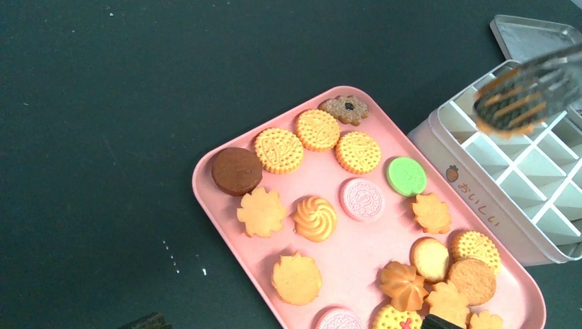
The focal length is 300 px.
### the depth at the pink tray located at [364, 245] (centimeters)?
27.5 centimeters

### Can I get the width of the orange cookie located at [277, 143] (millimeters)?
45 millimeters

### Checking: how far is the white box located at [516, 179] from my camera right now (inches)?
11.6 inches

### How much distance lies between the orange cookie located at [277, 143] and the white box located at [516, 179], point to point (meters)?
0.241 meters

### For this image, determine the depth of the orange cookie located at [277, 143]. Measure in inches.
11.3 inches

